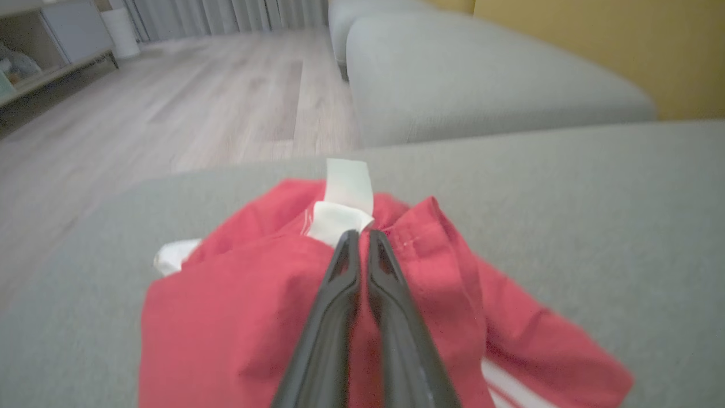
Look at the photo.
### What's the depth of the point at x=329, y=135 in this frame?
approx. 1153 mm

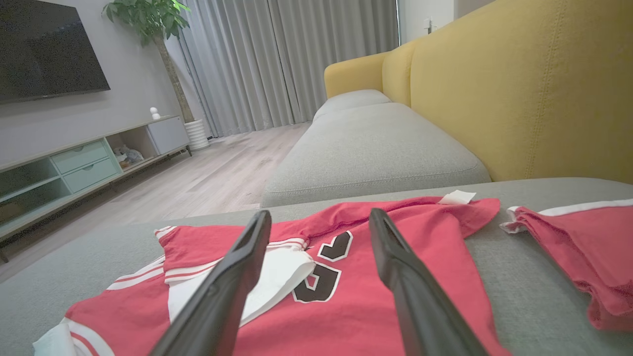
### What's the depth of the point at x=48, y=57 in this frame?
approx. 1711 mm

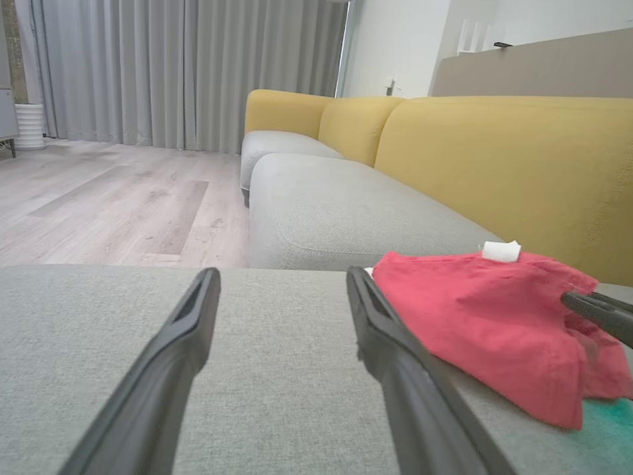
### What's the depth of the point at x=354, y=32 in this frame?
approx. 2992 mm

